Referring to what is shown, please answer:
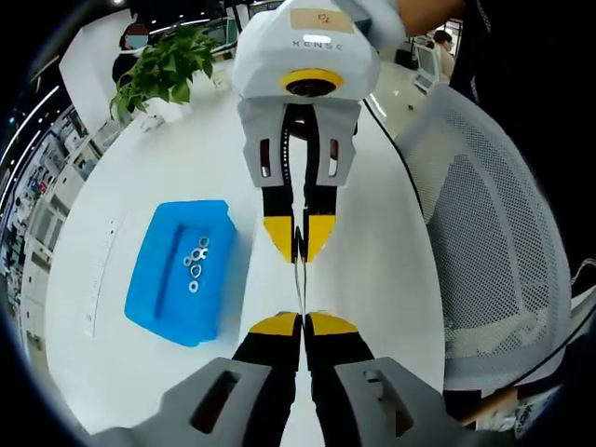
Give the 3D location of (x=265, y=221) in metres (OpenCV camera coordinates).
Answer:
(-0.027, -0.003, 0.143)

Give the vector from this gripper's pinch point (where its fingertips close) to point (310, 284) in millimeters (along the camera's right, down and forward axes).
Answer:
(5, 8, 98)

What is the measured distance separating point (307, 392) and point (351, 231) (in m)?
0.199

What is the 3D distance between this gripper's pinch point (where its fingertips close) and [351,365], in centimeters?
6.4

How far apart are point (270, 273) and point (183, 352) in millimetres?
157

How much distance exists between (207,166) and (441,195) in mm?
422

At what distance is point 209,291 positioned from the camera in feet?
0.593

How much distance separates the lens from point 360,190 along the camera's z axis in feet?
0.909

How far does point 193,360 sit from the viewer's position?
0.166 m

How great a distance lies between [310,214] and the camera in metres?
0.145

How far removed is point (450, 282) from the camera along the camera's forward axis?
0.209m

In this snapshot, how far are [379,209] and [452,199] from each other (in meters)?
0.126

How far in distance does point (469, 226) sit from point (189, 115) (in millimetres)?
766

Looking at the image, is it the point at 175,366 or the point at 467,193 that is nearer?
the point at 175,366

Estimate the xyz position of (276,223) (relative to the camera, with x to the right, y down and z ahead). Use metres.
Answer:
(-0.019, -0.001, 0.144)

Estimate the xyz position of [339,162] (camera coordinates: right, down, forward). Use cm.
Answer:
(2.6, -4.4, 13.4)

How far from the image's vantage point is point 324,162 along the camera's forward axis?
13.3 cm

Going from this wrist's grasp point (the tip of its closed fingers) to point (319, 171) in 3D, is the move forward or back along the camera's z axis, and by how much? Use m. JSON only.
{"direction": "forward", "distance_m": 0.020}

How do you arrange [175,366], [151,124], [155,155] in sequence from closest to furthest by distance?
1. [175,366]
2. [155,155]
3. [151,124]

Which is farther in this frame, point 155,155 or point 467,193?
point 155,155

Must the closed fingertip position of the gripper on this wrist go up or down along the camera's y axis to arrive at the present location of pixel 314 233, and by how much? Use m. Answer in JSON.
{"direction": "up", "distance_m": 0.052}

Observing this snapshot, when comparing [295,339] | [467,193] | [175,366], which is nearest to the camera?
[295,339]

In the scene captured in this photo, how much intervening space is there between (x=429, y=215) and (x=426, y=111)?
0.614 feet

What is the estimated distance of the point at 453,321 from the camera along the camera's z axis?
17.6 cm

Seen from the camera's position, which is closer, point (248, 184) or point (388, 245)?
point (388, 245)

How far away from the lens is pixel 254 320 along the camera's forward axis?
195 mm

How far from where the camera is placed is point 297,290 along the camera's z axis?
20.4 cm
